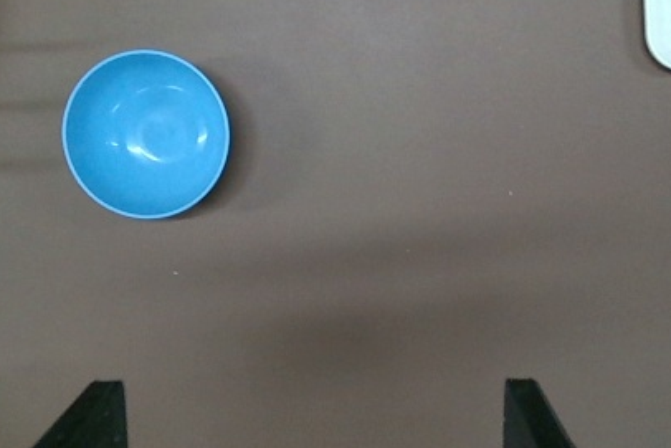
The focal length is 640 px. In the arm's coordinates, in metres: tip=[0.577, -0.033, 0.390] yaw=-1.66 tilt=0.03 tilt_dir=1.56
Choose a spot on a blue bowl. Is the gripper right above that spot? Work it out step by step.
Blue bowl: at (144, 123)
Spot straight below the gripper: (361, 181)
Error right in the picture ≈ -0.184 m
Error up in the picture ≈ 0.055 m
Picture right, in the arm's axes = (cos(yaw), sin(yaw)) = (cos(-1.66), sin(-1.66)) = (-0.089, -0.996)
Picture up, in the arm's axes = (-sin(yaw), cos(yaw)) = (0.996, -0.089)
Move = error right × picture right + error up × picture up = -0.184 × (-0.089, -0.996) + 0.055 × (0.996, -0.089) = (0.071, 0.178) m
Goal = tip + move = (0.577, -0.033) + (0.071, 0.178) = (0.648, 0.145) m
Distance to move = √(0.071² + 0.178²) = 0.192 m
Lined up (within 0.02 m)? 0.192 ≥ 0.02, so no
